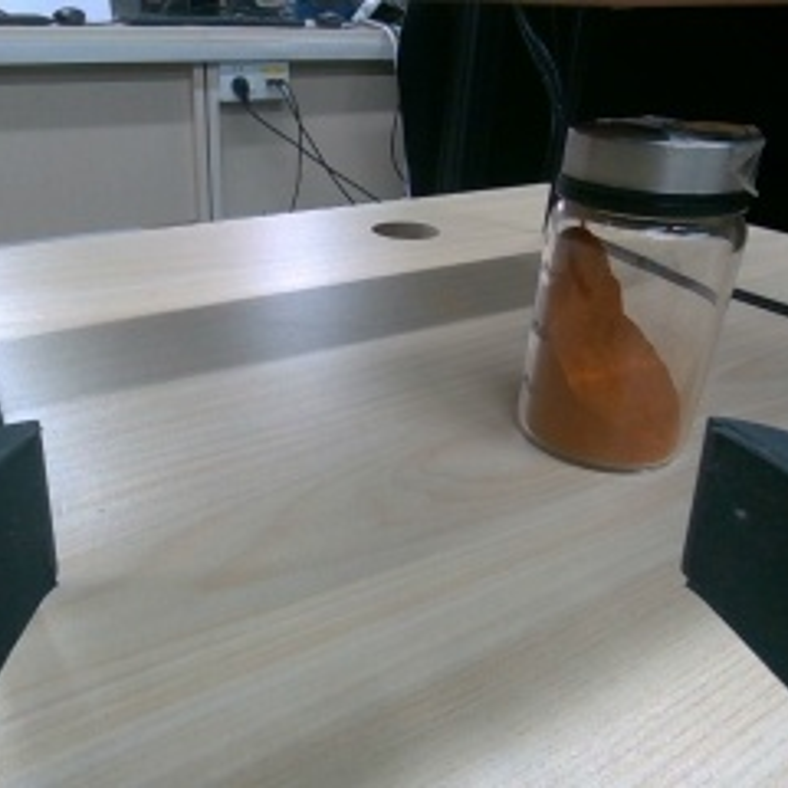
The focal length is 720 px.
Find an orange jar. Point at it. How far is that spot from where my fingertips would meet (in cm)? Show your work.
Where the fingertips would meet: pixel (372, 442), depth ≈ 11.4 cm
Orange jar: pixel (635, 297), depth ≈ 21.6 cm
Ahead = object depth − fingertip depth = 21.6 − 11.4 = 10.2 cm
Right of the fingertips ≈ 8.9 cm
Down from the fingertips ≈ -3.7 cm
Straight-line distance = √(ahead² + right² + down²) = √(10.2² + 8.9² + (-3.7)²) = 14.0 cm
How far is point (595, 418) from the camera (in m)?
0.236
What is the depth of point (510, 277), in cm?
41.8
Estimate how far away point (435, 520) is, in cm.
21.7
